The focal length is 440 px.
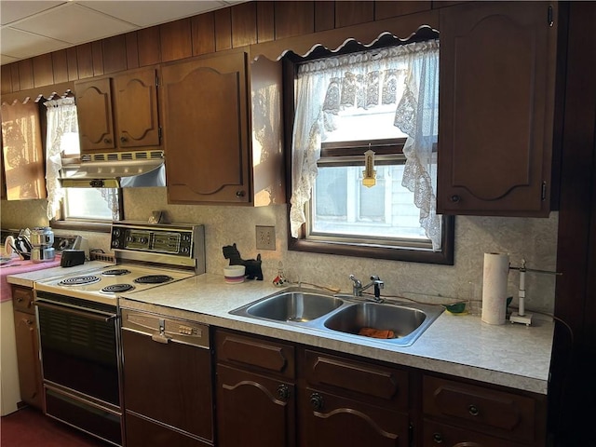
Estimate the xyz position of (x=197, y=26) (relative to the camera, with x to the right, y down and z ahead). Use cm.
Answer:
(-53, -104, 230)

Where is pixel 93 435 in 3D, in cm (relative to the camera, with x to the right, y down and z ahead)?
(-117, 121, 249)

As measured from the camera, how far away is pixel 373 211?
7.52 feet

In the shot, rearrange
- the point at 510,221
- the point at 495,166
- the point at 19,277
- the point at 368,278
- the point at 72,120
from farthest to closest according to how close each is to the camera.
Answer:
1. the point at 72,120
2. the point at 19,277
3. the point at 368,278
4. the point at 510,221
5. the point at 495,166

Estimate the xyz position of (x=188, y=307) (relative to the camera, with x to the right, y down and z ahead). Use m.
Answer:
(-0.52, 0.40, 2.05)

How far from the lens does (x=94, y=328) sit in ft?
7.72

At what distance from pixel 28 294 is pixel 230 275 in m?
1.34

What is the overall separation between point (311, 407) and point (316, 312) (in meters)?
0.59

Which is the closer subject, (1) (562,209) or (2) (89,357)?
(1) (562,209)

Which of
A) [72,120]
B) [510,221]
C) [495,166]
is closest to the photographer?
[495,166]

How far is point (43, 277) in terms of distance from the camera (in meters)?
2.79

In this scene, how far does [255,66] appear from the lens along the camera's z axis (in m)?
2.18

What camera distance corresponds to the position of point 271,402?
6.03 ft

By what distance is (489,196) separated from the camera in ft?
5.20

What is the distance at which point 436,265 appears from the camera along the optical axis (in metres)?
2.04

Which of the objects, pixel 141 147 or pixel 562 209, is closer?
pixel 562 209

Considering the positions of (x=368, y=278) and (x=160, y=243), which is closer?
(x=368, y=278)

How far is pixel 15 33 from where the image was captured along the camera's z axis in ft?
8.35

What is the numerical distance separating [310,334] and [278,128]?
3.85 feet

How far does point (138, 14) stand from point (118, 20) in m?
0.16

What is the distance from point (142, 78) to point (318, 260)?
1449 millimetres

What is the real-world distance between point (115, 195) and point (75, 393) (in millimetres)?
1384

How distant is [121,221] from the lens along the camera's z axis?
3.10m
